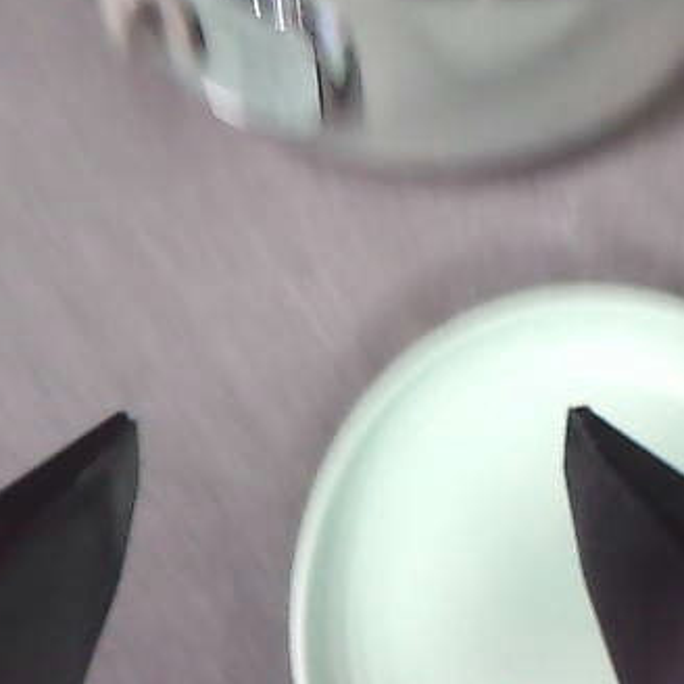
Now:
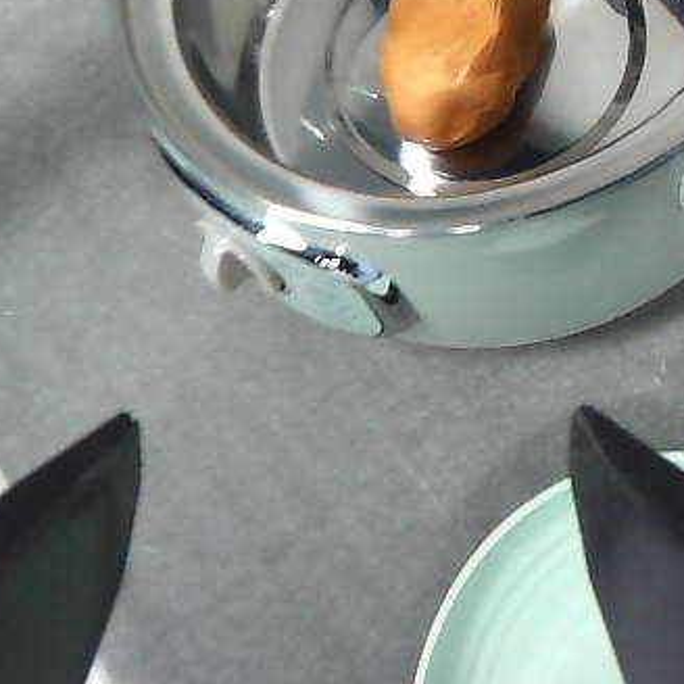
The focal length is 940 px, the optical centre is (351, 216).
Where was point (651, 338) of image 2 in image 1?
[565, 181]
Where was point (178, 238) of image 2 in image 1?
[22, 2]
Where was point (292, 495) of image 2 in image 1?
[155, 314]
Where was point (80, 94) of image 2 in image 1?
out of view
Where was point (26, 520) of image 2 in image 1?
on the gripper
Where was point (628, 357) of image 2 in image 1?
[540, 198]
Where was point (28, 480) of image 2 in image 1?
on the gripper
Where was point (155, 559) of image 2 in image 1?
out of view
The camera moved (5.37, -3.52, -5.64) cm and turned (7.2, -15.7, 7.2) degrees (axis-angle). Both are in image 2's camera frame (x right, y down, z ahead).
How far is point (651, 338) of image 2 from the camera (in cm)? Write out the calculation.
Same point in image 1: (565, 181)
Lens distortion: small
Without the rotation = (565, 181) rotated by (-7.2, 15.7, -7.2) degrees = (863, 255)
Shift in x = 863 - 651 = 212 px
Pixels from centre = 863 - 351 = 512 px
Depth = (focal length × move right - pixels from centre × move ahead) / shift = (940 × 5.37 - 512 × (-5.64)) / 212 = (5047.8 - (-2887.68)) / 212 = 7935.48 / 212 = 37.4 cm
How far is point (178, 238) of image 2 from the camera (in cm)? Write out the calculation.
Same point in image 1: (22, 2)
Lens distortion: small
Without the rotation = (22, 2) rotated by (-7.2, 15.7, -7.2) degrees = (280, 156)
Shift in x = 280 - 178 = 102 px
Pixels from centre = 280 - 351 = -71 px
Depth = (focal length × move right - pixels from centre × move ahead) / shift = (940 × 5.37 - (-71) × (-5.64)) / 102 = (5047.8 - 400.44) / 102 = 4647.36 / 102 = 45.6 cm
